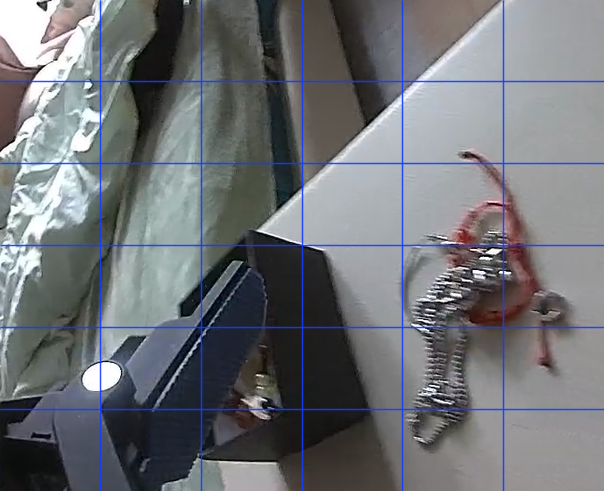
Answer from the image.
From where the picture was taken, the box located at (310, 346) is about 12.2 inches away.
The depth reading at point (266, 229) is 17.1 inches.
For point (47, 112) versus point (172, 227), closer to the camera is point (172, 227).
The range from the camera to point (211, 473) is 17.6 inches.
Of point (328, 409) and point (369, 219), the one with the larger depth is point (369, 219).
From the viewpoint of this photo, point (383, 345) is 11.9 inches away.
